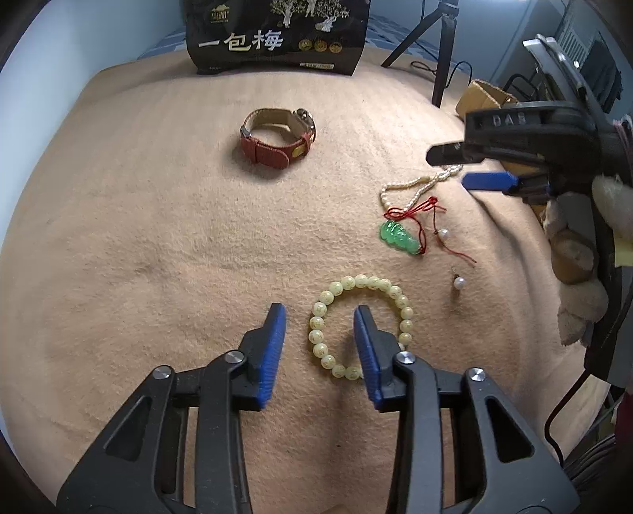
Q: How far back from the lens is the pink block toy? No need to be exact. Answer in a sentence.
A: I don't see the pink block toy anywhere in the frame.
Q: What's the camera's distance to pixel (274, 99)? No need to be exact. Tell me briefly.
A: Pixel (274, 99) lies at roughly 22 centimeters from the camera.
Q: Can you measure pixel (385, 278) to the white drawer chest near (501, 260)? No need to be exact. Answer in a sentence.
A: I don't see the white drawer chest anywhere in the frame.
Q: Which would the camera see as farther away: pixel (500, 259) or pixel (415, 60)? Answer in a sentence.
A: Comparing pixel (415, 60) and pixel (500, 259), the more distant object is pixel (415, 60).
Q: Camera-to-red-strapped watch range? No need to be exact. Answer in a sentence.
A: Measured from the camera, the red-strapped watch is 19 centimeters away.
